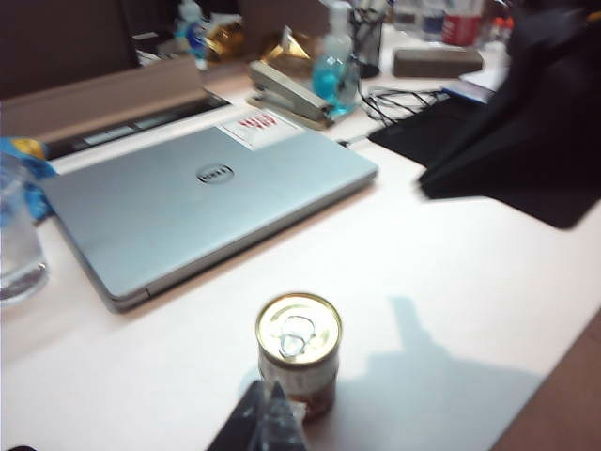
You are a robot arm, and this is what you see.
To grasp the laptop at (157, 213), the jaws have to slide left.
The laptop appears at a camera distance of 0.426 metres.
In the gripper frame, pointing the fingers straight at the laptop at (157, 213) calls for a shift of 0.145 metres to the left and 0.116 metres down.
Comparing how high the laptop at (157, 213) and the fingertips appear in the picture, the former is higher.
